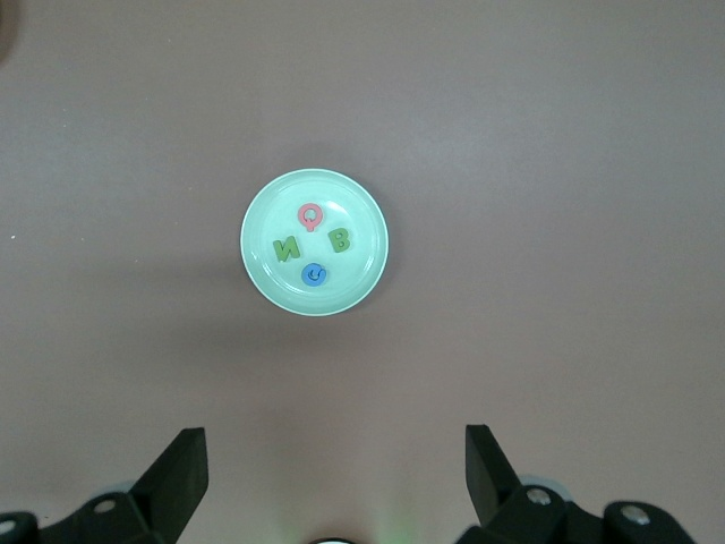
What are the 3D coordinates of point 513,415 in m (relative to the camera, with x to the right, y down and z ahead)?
(0.221, 0.211, 0.649)

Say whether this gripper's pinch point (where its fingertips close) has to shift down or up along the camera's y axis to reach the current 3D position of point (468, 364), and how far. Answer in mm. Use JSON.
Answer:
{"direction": "down", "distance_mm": 72}

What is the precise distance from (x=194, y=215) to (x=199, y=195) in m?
0.030

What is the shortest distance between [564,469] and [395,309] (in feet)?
1.184

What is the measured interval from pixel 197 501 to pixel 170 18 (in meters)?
0.624

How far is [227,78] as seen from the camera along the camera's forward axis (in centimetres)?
57.9

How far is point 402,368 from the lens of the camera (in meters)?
0.640

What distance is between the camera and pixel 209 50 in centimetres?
57.3

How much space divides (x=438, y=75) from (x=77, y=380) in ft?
2.232

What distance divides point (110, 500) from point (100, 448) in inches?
27.44

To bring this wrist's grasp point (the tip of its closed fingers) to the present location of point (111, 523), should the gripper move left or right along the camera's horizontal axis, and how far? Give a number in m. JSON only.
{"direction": "left", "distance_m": 0.046}

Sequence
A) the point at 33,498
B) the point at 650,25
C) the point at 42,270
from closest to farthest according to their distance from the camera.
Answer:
the point at 650,25, the point at 42,270, the point at 33,498

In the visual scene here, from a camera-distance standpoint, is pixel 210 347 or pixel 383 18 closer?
pixel 383 18

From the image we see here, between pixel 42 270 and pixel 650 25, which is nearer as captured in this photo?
pixel 650 25

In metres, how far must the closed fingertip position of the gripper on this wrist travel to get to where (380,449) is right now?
0.540

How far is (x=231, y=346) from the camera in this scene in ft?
2.097

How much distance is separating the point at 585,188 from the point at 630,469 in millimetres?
432

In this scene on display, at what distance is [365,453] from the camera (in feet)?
2.177

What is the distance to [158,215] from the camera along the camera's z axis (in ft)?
2.001

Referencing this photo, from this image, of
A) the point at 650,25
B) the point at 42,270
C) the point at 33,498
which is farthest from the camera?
the point at 33,498

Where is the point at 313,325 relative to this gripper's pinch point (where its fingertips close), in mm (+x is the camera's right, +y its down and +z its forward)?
(-64, 15, 468)

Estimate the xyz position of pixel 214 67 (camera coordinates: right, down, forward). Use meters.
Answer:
(-0.199, -0.273, 0.577)

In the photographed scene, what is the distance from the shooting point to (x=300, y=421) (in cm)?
65.6

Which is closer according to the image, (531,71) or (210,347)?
(531,71)

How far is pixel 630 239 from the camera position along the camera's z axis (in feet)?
1.981

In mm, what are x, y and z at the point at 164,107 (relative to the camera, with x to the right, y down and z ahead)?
(-270, -224, 586)

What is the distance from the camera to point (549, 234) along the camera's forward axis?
605mm
